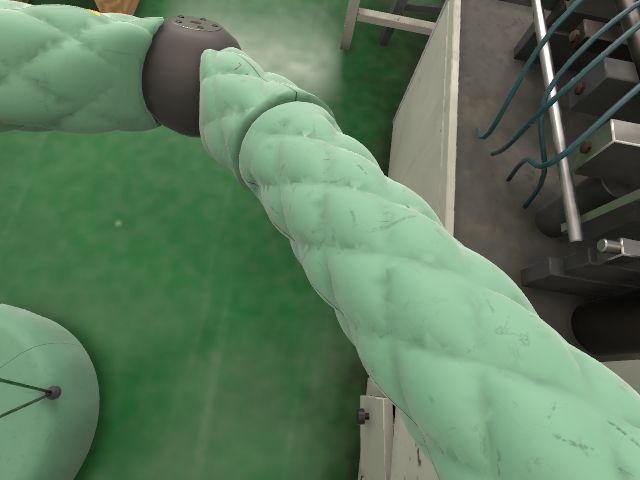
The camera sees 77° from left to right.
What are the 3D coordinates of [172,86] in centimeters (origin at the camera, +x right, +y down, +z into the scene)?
(-13.6, -14.2, 36.9)

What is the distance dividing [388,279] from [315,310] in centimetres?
97.4

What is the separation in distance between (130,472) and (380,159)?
113.1cm

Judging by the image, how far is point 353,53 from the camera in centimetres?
148.8

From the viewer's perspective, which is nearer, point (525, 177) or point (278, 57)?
point (525, 177)

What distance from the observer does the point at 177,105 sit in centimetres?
38.0

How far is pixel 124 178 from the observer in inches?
48.32

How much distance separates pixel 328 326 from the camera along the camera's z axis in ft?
3.733

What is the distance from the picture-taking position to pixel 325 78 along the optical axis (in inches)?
56.50

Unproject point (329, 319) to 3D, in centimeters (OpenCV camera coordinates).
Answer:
(2.7, 22.8, 114.5)

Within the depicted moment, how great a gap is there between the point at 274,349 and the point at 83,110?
86.0cm

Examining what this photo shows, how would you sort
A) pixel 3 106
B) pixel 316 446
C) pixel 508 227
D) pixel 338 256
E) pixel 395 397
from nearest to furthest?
pixel 395 397 → pixel 338 256 → pixel 3 106 → pixel 508 227 → pixel 316 446

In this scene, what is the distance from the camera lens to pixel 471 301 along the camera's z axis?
0.176 meters

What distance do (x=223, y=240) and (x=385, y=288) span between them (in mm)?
1049

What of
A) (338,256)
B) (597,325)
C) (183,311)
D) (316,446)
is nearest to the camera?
(338,256)

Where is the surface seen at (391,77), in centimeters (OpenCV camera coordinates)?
(26.3, -59.7, 146.7)

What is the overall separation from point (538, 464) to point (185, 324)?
3.528 ft

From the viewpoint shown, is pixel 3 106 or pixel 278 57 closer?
pixel 3 106

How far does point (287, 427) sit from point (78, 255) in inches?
29.67

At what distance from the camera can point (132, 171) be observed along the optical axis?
4.061 ft

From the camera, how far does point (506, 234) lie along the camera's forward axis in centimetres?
70.7

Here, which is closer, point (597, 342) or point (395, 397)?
point (395, 397)

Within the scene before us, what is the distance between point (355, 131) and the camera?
4.499 feet
